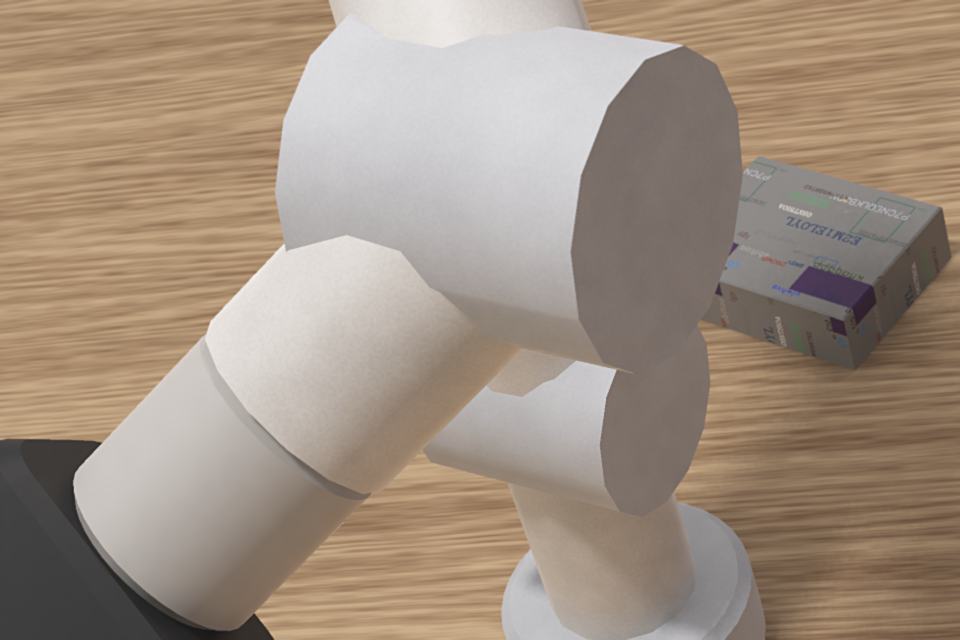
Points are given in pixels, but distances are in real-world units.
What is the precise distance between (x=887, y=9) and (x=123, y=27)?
15.63 inches

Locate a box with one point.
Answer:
(825, 262)

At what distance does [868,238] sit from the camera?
3.563 feet

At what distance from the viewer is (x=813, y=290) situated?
1.071 m

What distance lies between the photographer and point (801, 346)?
108.4 centimetres

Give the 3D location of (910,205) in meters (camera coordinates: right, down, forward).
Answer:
(0.172, -0.046, 1.094)

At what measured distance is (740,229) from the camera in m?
1.110

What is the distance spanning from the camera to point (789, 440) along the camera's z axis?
105.4 cm

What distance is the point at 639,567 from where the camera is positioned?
3.055 feet

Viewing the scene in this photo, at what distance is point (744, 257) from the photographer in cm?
109.7

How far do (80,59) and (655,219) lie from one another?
0.856 metres

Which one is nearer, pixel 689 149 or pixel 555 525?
pixel 689 149

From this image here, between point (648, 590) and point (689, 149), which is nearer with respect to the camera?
point (689, 149)

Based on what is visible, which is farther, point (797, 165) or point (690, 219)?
point (797, 165)

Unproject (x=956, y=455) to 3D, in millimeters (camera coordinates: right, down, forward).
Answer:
(178, 51, 1025)

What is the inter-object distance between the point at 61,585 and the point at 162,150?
0.726 meters

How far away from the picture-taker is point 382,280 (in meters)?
0.573

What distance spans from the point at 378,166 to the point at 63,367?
655mm
